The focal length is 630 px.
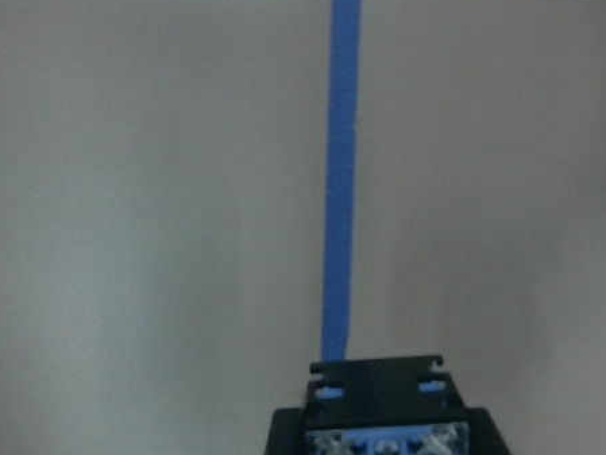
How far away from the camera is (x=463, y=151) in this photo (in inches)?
8.28

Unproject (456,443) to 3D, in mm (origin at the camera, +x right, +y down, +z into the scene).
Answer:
(33, 46, 134)

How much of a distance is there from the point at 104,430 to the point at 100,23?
0.480ft

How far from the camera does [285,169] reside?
0.217 meters

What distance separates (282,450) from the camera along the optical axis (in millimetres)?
136

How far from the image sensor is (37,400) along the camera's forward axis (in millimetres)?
238

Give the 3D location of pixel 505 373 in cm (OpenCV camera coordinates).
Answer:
(7.1, 5.1, 21.7)

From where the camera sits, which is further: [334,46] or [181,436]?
[181,436]

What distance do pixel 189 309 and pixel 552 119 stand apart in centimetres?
14.2

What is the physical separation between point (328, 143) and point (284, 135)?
16mm

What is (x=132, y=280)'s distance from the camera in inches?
8.98

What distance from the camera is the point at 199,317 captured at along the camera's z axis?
0.227 m

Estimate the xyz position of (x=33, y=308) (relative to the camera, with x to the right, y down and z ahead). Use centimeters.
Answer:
(-9.8, 3.0, 23.4)

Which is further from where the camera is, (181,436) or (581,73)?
(181,436)

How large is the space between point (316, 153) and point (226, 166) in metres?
0.032

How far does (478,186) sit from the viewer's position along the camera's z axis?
0.211m

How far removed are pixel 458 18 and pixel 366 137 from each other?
49 millimetres

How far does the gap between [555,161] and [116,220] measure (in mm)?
154

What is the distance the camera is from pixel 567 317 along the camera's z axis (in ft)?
0.698

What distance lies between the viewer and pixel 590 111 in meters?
0.204
